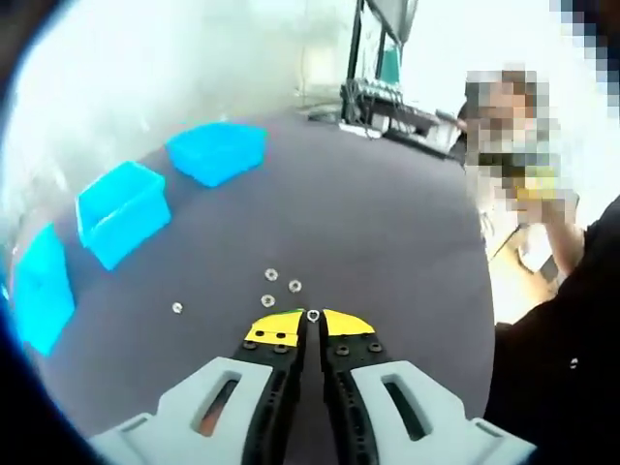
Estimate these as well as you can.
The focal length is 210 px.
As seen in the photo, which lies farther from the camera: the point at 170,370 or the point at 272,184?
The point at 272,184
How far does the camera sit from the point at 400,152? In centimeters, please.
45.8 centimetres
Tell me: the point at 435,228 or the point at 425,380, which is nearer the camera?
The point at 425,380
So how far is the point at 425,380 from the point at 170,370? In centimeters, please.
16.1 centimetres
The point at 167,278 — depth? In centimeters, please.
15.5 centimetres
